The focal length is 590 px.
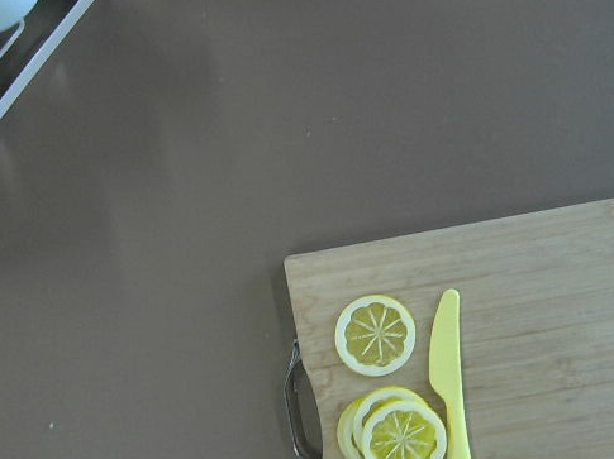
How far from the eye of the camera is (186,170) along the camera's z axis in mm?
451

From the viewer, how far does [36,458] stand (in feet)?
1.46

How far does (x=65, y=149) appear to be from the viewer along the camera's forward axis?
454 mm

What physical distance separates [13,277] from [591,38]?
0.48 m

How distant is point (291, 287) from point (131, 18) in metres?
0.24

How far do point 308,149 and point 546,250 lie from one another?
0.625ft

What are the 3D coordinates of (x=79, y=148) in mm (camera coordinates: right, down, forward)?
(-175, -62, 454)

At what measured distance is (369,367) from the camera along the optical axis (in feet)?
1.39

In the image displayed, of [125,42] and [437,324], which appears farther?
[125,42]

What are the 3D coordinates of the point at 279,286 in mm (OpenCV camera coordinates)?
(-21, 43, 446)

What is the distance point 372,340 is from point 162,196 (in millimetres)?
192

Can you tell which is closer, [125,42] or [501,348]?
[501,348]

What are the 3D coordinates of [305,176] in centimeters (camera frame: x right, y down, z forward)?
(-0.1, -4.0, 44.9)

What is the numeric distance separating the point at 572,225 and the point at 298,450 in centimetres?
26.2

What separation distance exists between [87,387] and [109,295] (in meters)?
0.07

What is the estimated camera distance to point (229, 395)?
0.44 meters

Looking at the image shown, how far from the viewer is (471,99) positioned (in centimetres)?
44.9

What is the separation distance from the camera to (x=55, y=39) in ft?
1.50

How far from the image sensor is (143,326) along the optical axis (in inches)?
17.61

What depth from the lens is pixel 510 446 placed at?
0.43 m
